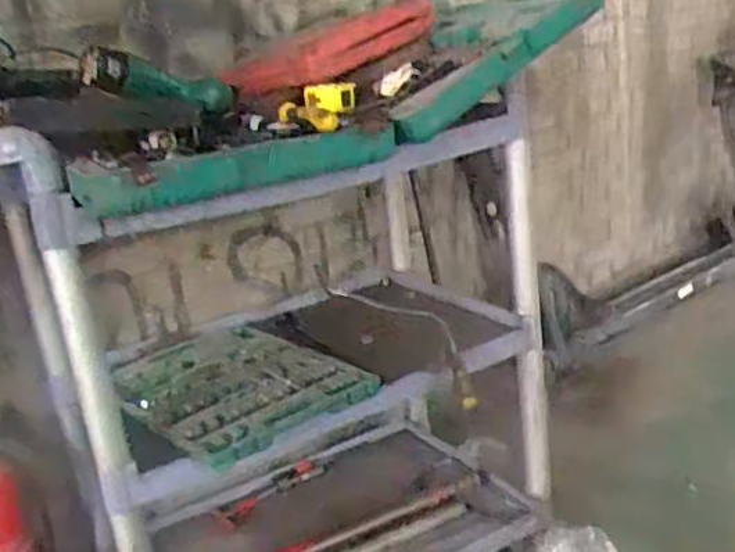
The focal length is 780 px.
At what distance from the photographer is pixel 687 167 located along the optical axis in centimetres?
254.4

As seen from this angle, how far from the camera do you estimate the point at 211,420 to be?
0.99 meters

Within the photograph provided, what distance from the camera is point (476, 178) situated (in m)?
1.86

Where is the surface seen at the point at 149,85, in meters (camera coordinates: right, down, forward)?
(-0.264, -0.231, 0.946)

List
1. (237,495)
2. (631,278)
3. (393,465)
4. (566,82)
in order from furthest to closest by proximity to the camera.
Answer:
(631,278), (566,82), (393,465), (237,495)

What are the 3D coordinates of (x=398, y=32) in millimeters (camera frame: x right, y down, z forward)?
(48, -377, 1211)

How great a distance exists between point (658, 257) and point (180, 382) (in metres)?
1.83

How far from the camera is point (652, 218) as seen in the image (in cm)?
247.1

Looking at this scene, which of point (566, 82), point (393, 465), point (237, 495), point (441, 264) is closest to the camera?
point (237, 495)

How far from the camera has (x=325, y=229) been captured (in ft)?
5.48

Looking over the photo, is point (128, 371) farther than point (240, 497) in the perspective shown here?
No

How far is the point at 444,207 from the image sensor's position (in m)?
1.88

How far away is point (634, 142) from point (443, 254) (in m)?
0.89

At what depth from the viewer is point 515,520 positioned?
4.295 ft

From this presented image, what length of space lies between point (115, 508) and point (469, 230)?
1189 mm

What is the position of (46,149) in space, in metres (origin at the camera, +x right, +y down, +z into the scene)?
(-0.392, -0.155, 0.955)

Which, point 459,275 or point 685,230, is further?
point 685,230

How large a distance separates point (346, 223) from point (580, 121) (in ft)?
2.86

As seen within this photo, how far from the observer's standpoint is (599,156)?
2.28 metres

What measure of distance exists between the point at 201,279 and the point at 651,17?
5.421 feet

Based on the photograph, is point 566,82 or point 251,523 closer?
point 251,523

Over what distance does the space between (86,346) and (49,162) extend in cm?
22.8

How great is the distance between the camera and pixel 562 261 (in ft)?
7.23
